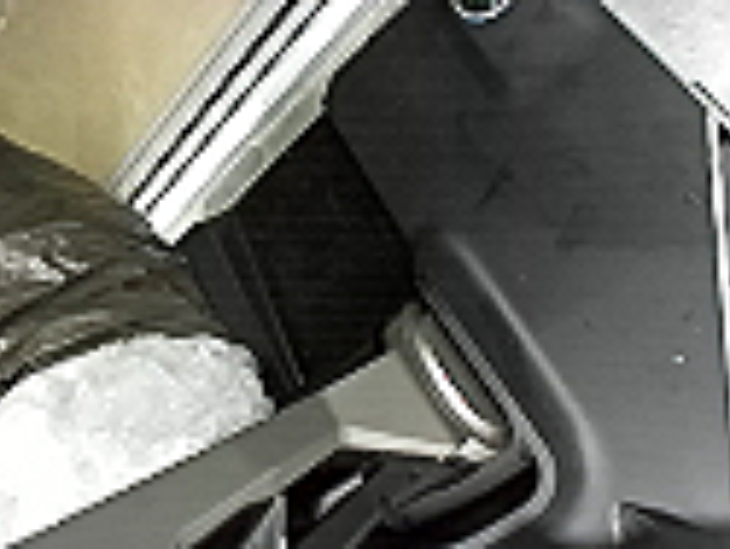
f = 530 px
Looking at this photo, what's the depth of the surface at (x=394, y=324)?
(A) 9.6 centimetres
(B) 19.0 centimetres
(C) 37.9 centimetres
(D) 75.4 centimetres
(C) 37.9 centimetres
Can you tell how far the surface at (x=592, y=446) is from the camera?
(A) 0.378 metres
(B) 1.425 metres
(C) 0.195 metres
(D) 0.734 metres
(A) 0.378 metres
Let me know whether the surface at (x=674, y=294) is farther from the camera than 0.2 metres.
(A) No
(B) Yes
(B) Yes
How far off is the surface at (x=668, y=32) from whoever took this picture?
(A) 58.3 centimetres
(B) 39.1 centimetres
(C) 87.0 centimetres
(A) 58.3 centimetres
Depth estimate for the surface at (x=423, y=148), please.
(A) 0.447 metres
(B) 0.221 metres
(A) 0.447 metres
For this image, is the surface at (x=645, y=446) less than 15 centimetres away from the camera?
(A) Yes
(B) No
(B) No
